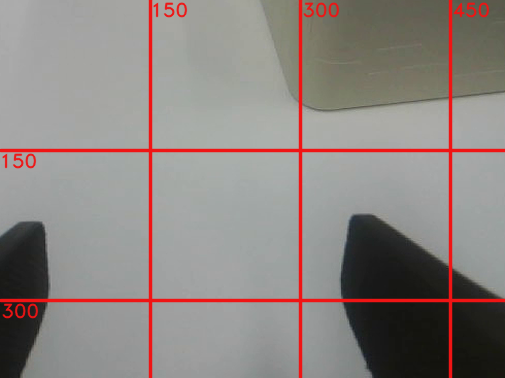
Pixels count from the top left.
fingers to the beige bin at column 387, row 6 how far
11.0 inches

